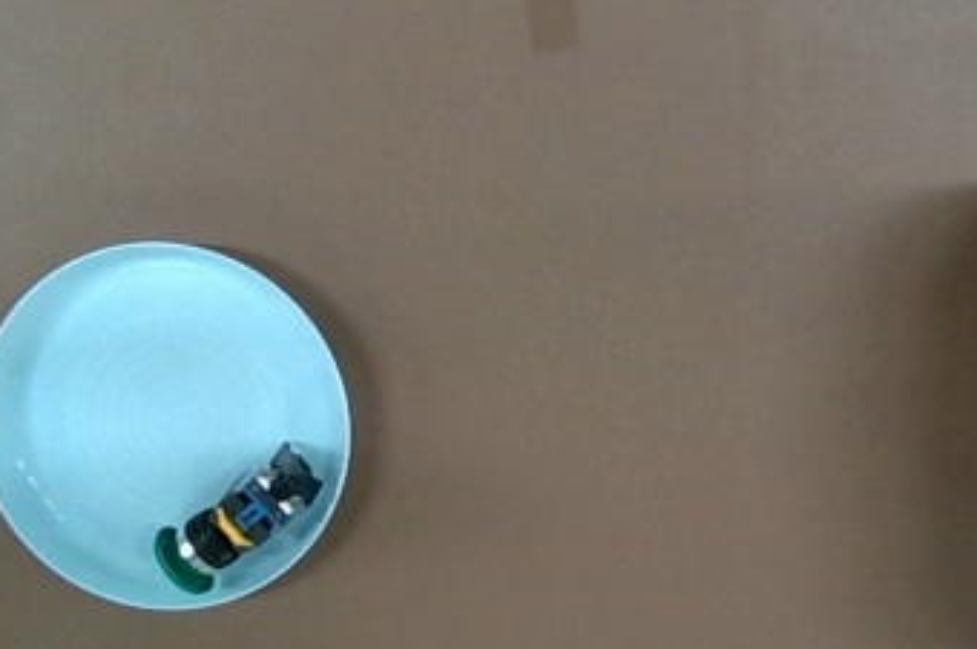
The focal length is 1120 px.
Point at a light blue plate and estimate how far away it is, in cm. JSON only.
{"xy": [122, 400], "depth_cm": 55.8}
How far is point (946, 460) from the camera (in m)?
0.562
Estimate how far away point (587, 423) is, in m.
0.561
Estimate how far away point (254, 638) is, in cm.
57.6
